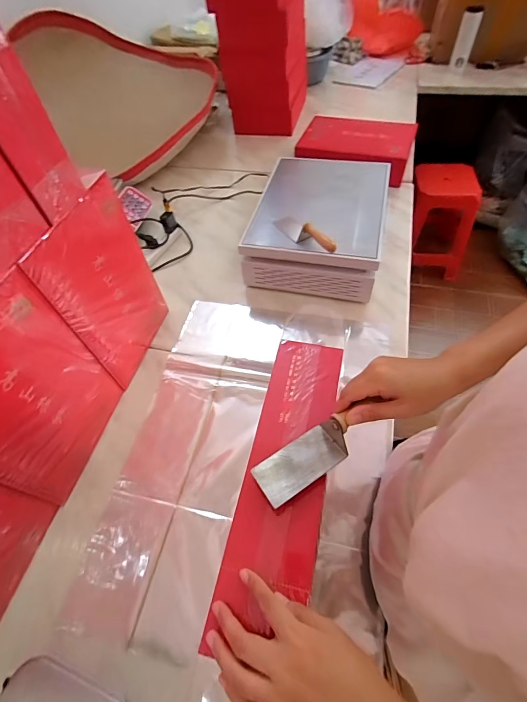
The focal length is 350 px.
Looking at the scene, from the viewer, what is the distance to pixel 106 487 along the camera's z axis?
64.9 centimetres

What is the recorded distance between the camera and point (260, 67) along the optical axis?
1199 mm

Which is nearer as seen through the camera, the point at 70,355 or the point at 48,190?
the point at 48,190

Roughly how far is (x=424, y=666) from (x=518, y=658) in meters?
0.23

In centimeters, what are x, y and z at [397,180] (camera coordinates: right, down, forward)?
(43.0, -54.8, 111.2)

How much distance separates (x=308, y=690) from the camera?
26.4 cm

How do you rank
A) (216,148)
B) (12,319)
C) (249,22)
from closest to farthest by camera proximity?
1. (12,319)
2. (249,22)
3. (216,148)

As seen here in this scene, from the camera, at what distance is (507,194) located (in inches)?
75.21

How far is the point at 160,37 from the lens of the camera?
174.0cm

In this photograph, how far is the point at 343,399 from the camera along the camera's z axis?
1.247 ft

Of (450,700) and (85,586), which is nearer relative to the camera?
(450,700)

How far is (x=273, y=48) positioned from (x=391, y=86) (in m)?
0.78

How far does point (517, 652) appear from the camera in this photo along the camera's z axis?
0.22 meters

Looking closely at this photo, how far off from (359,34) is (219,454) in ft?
7.03

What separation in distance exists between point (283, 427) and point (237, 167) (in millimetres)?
1118

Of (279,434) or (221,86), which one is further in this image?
(221,86)

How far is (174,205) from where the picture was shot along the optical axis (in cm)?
109.2

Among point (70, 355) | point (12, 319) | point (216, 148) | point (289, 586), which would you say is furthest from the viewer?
point (216, 148)

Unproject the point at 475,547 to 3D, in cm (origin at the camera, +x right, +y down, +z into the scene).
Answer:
(16.2, 15.1, 26.7)

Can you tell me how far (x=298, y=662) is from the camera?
0.905ft

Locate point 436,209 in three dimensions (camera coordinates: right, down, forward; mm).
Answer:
(830, -680, 1667)

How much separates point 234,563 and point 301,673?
0.11m

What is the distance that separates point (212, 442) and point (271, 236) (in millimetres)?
473
